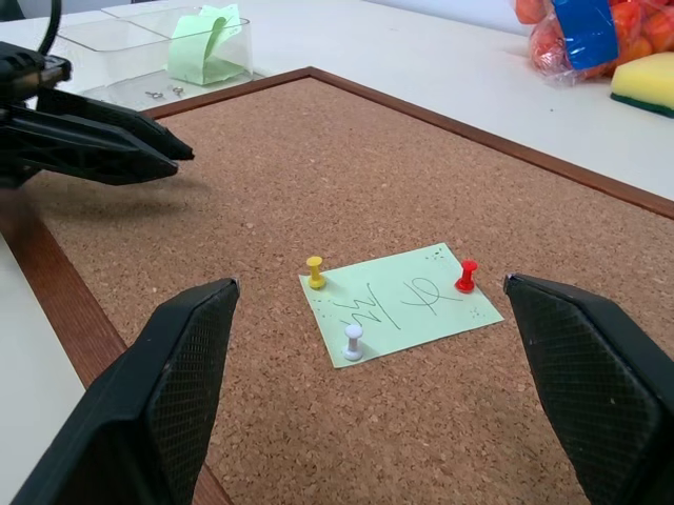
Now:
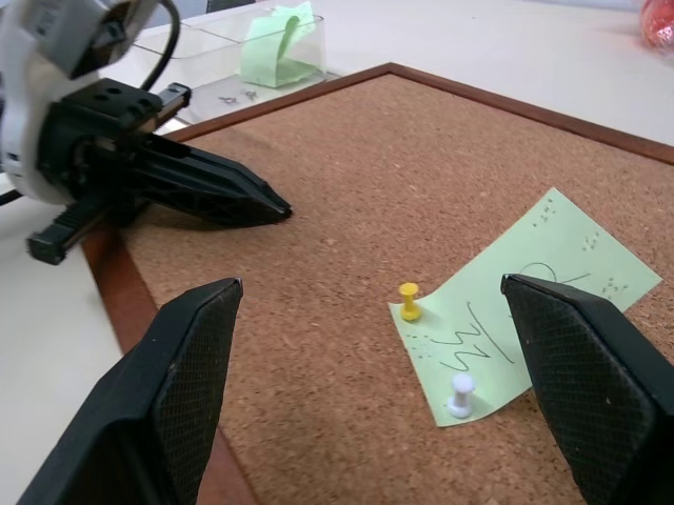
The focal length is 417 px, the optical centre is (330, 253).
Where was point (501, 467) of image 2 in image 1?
[382, 393]
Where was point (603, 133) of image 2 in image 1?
[485, 136]
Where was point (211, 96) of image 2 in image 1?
[136, 90]
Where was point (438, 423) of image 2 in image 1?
[335, 365]
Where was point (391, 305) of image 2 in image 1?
[301, 277]
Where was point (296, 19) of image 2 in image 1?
[223, 20]
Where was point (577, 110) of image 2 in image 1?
[469, 117]
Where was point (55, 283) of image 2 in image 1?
out of view
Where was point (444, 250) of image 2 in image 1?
[348, 232]
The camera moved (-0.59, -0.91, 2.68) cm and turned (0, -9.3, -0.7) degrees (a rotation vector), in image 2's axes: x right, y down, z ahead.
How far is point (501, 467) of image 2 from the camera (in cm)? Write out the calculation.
Match in image 1: (382, 393)
Lens distortion: small
Corrected for the turn = (382, 393) rotated by (0, 9.3, 0.7) degrees = (451, 399)
Disparity in y = 399 − 467 = -68 px
Pixels from centre = 399 − 253 = 146 px
Depth = (focal length × move down − pixels from centre × move ahead) ÷ disparity = (417 × (-0.91) − 146 × 2.68) ÷ (-68) = (-379.47 − 391.28) ÷ (-68) = -770.75 ÷ (-68) = 11.3 cm
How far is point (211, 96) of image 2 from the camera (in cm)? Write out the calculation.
Match in image 1: (136, 90)
Lens distortion: small
Corrected for the turn = (136, 90) rotated by (0, 9.3, 0.7) degrees = (215, 98)
Disparity in x = 215 − 211 = 4 px, too small to triangulate
Estimated depth ≈ 37.1 cm
